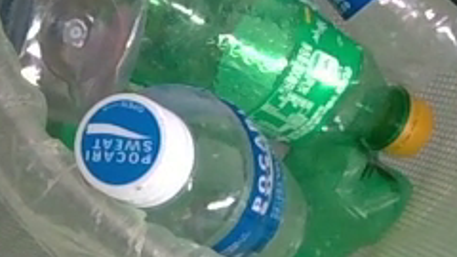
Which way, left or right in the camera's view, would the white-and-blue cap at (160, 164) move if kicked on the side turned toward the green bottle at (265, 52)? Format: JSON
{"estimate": "left"}
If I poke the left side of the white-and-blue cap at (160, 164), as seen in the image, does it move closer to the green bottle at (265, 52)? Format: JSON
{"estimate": "yes"}
